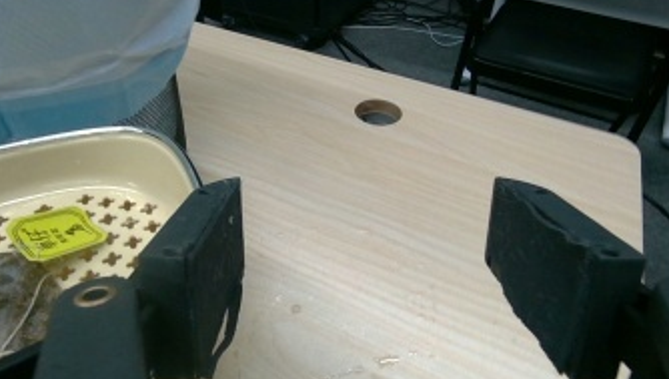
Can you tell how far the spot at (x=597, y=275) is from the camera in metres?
0.068
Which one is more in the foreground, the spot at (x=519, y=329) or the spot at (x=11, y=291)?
spot at (x=11, y=291)
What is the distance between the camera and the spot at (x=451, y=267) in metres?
0.321
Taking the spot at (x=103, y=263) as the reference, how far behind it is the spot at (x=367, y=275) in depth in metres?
0.127
